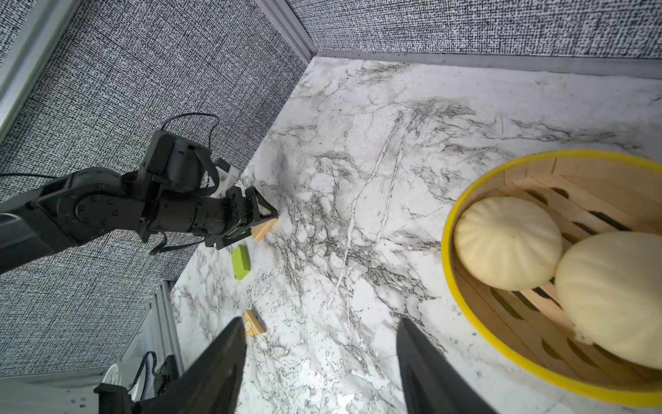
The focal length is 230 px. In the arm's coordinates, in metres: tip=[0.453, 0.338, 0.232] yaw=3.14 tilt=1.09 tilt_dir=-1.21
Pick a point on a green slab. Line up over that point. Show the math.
Green slab: pixel (240, 253)
Going straight down, the gripper lands at: (432, 333)
Gap right in the picture ≈ -0.335 m
Gap up in the picture ≈ 0.140 m
Picture right, in the arm's axes = (cos(yaw), sin(yaw)) = (cos(3.14), sin(3.14)) = (-1.000, 0.002)
Picture up, in the arm's axes = (-sin(yaw), cos(yaw)) = (-0.002, -1.000)
Move = gap right * picture right + gap up * picture up = -0.335 * (-1.000, 0.002) + 0.140 * (-0.002, -1.000) = (0.335, -0.141) m
Goal = tip + move = (0.453, 0.338) + (0.335, -0.141) = (0.788, 0.197) m
Distance to move = sqrt(0.335^2 + (-0.141)^2) = 0.363 m
Lined up to begin with (within 0.02 m)? 0.363 >= 0.02, so no
